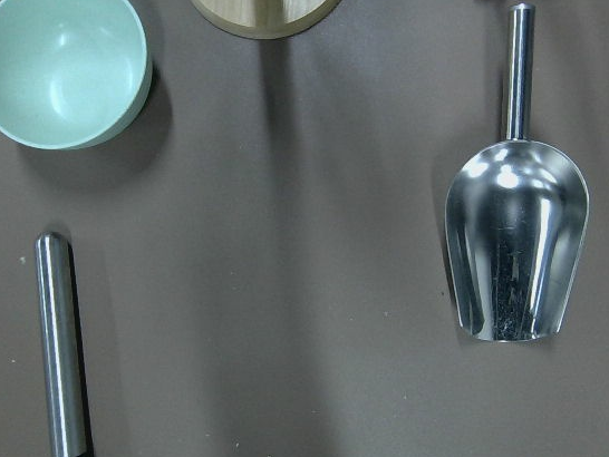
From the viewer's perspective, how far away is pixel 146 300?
1.358ft

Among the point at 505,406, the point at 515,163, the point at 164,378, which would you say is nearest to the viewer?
the point at 515,163

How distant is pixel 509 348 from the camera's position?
1.255 ft

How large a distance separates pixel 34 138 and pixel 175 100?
110 mm

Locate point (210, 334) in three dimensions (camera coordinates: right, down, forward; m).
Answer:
(-0.074, 0.083, 0.406)

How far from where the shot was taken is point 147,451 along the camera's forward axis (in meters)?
0.404

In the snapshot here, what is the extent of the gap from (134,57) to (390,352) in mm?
307

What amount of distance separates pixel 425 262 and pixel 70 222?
0.943ft

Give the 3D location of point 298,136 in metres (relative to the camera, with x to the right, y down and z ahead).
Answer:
(-0.005, -0.074, 0.411)

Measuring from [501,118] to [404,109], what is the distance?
75 mm

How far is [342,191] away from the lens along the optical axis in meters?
0.404

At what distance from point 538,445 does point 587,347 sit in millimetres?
80

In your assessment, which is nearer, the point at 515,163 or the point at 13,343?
the point at 515,163

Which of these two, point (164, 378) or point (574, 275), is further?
point (164, 378)

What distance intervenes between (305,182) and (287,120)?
0.052m

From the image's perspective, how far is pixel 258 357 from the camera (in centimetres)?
40.1

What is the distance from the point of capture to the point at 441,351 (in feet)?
1.272

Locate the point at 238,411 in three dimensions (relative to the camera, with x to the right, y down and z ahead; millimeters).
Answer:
(-51, 141, 400)

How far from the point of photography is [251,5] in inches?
16.26

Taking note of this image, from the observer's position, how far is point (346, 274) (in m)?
0.399

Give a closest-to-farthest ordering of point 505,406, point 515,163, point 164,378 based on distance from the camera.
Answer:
point 515,163, point 505,406, point 164,378

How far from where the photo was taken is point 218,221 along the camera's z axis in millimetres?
413

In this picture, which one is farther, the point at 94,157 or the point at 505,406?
the point at 94,157
